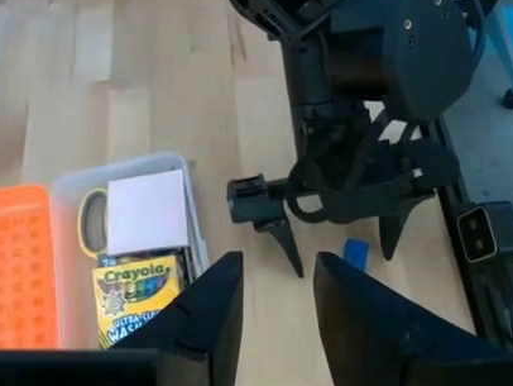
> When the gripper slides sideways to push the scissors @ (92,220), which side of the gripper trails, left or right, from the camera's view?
Right
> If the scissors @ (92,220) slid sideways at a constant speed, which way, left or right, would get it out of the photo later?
Right
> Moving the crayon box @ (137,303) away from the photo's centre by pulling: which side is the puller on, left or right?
Left
